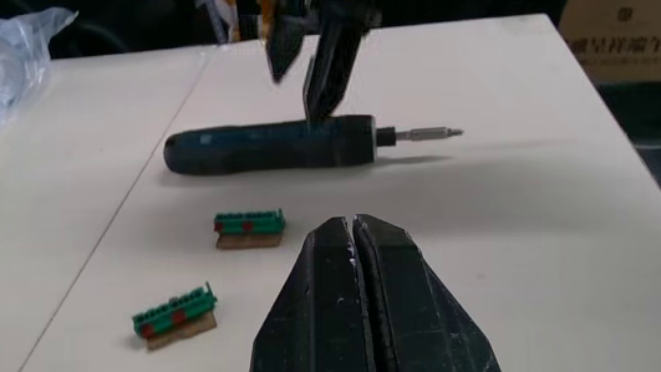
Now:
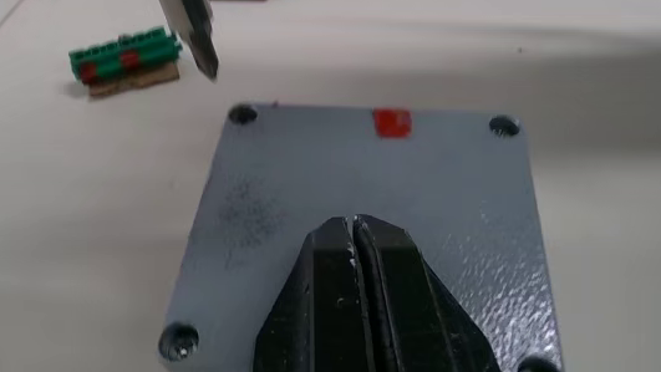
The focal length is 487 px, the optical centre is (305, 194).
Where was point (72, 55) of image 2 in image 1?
[135, 318]
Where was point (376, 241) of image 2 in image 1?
on the gripper
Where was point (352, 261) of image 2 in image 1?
on the gripper
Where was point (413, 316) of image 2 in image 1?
on the gripper
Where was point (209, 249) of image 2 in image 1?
out of view
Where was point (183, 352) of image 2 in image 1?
out of view
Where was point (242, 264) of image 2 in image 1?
out of view
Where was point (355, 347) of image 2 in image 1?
on the gripper
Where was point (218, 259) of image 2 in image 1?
out of view
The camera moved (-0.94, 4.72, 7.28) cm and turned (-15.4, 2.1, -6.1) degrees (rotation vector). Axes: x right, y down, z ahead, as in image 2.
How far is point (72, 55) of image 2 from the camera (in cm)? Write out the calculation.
Match in image 1: (135, 318)
Lens distortion: small
Without the rotation = (135, 318) rotated by (15.4, -2.1, 6.1) degrees = (114, 166)
Parallax in y = 166 − 55 = 111 px
Pixels from centre = 166 − 194 = -28 px
Depth = (focal length × move down − pixels from centre × move ahead) ÷ parallax = (487 × 4.72 − (-28) × 7.28) ÷ 111 = (2298.64 − (-203.84)) ÷ 111 = 2502.48 ÷ 111 = 22.5 cm
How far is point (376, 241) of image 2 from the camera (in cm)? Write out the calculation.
Match in image 1: it moves with the camera, so can't triangulate
Depth ≈ 8.5 cm
